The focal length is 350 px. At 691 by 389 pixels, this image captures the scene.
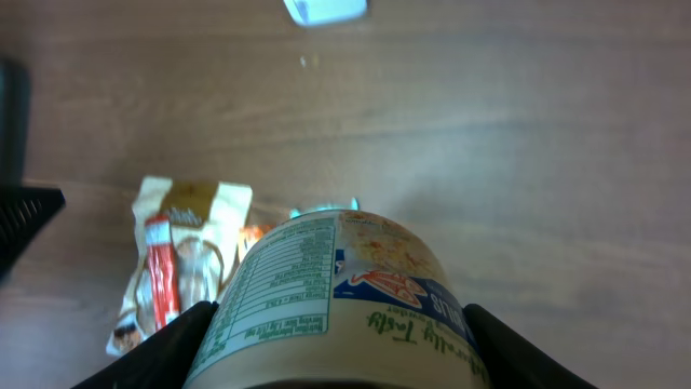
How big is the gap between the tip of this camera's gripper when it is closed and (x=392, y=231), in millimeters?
28

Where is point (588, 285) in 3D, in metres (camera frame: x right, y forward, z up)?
(0.250, 0.352, -0.094)

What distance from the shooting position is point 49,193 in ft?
0.83

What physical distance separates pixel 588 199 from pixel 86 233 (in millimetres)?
621

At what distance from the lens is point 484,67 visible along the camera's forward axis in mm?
383

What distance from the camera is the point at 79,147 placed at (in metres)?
0.49

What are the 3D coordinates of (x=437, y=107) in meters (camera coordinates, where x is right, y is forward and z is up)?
(0.106, 0.391, 0.096)

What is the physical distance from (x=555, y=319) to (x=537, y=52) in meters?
0.28

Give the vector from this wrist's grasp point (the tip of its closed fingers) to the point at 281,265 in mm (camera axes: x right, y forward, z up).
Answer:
(-14, -13, 18)

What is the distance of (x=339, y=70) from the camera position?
41.7 centimetres

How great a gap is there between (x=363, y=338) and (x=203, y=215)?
39.8cm

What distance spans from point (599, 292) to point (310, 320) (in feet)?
1.30

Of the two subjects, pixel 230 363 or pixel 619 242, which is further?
pixel 619 242

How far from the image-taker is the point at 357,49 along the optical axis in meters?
0.41

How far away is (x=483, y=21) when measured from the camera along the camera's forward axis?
0.39 metres

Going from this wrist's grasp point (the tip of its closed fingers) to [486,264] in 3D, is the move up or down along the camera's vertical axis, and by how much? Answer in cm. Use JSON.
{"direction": "down", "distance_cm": 4.1}

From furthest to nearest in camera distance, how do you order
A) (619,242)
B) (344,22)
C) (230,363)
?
1. (344,22)
2. (619,242)
3. (230,363)

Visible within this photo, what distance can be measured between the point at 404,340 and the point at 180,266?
42.0 centimetres

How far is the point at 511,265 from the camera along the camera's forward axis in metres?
0.37

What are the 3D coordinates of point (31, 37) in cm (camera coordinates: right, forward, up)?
(-46.1, 51.6, 23.1)

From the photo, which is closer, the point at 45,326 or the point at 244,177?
the point at 244,177

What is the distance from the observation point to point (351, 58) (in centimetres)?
41.4

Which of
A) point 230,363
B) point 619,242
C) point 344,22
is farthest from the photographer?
point 344,22

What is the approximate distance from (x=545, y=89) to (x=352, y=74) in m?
0.21

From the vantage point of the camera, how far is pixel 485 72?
382 millimetres

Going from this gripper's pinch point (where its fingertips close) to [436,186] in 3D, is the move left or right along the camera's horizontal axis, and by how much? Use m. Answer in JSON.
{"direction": "right", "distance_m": 0.104}

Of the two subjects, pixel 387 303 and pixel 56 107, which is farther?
pixel 56 107
